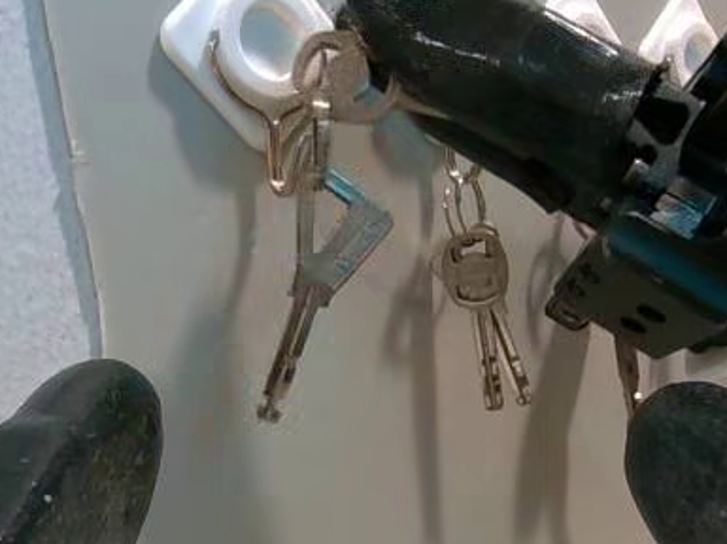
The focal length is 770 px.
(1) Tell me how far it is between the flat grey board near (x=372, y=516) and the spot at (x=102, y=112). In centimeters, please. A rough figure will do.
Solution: ~14 cm
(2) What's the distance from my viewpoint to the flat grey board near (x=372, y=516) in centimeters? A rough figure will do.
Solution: ~24 cm
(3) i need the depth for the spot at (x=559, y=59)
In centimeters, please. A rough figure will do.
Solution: ~16 cm
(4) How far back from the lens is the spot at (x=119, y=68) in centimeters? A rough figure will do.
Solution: ~19 cm
